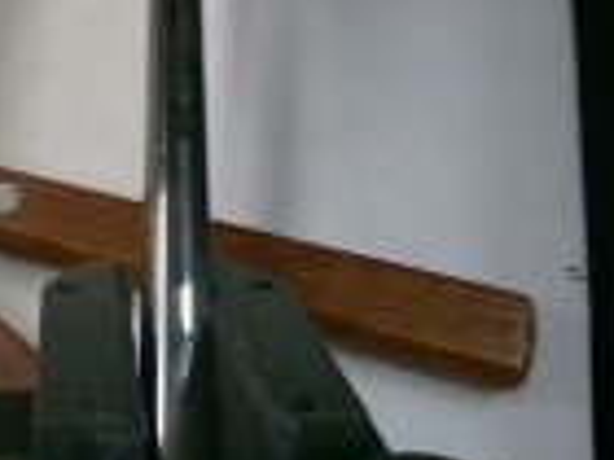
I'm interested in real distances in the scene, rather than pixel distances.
* **pixel (392, 247) to pixel (6, 67) dist:** 7.9 centimeters
* **pixel (98, 6) to pixel (54, 387) dist:** 12.2 centimeters
* **pixel (493, 151) to pixel (563, 67) dist:** 2.4 centimeters
* **pixel (396, 120) camera distance:** 18.6 centimeters
* **closest between pixel (493, 151) and pixel (54, 387):** pixel (54, 387)
